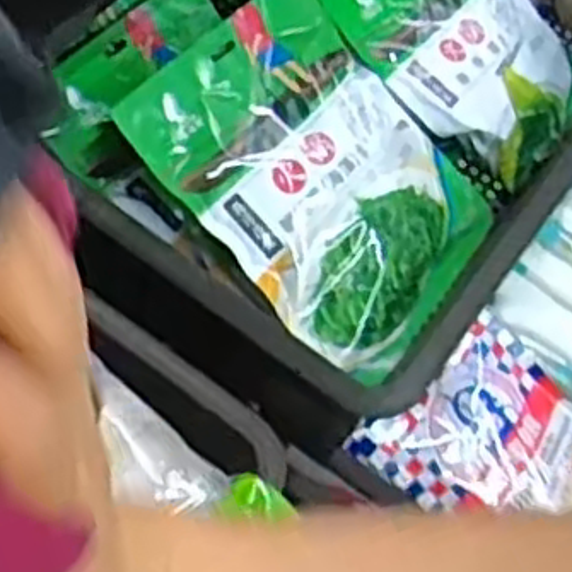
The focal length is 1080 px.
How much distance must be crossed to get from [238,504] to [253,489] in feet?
0.038

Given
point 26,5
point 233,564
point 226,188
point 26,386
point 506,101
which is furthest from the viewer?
point 506,101

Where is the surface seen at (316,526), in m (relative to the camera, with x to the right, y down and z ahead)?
(0.010, 0.074, 0.344)

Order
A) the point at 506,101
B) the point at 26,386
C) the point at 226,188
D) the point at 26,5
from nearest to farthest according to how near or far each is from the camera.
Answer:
the point at 26,386 < the point at 26,5 < the point at 226,188 < the point at 506,101

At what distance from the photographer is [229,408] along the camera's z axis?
0.621 metres

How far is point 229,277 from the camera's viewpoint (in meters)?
0.665

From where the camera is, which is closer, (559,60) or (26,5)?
(26,5)

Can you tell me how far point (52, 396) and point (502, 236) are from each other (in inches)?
19.75

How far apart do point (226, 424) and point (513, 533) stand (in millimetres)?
257

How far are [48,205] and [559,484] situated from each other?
0.725m

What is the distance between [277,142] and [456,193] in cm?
14.9

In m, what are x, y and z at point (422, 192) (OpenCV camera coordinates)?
(0.092, -0.063, 0.720)

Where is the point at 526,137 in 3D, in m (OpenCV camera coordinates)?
(0.188, -0.116, 0.832)

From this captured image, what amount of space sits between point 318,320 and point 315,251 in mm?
43

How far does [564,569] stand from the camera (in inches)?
14.86

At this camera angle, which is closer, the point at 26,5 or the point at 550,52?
the point at 26,5

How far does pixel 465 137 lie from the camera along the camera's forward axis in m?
0.810

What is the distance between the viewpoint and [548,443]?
0.904m

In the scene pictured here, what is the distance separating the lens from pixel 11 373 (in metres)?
0.221

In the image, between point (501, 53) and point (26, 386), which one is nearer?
point (26, 386)

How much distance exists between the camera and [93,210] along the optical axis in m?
0.669

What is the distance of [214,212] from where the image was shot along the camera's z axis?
0.657 m

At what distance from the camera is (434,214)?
722 mm
